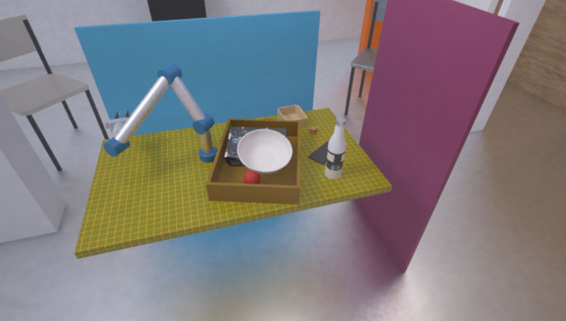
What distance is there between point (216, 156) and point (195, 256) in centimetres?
75.2

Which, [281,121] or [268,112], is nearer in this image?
[281,121]

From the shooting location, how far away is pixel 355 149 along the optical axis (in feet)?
4.205

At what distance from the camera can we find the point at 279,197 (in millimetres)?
1028

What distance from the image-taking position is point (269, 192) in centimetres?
101.6

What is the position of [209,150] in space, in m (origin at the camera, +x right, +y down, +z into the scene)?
(-0.276, -0.037, 1.188)

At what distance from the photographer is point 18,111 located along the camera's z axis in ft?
6.060

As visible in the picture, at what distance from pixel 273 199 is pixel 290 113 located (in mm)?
573

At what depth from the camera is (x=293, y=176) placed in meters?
1.148

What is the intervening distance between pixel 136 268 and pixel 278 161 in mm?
993

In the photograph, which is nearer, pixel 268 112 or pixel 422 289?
pixel 422 289

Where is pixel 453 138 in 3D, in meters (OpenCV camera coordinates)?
(0.585, -0.074, 1.092)

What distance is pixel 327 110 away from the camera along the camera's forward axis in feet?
4.994

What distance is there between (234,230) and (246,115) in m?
0.638

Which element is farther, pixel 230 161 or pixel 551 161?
pixel 551 161

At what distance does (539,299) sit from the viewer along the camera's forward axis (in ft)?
4.821

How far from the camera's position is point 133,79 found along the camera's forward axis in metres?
1.427
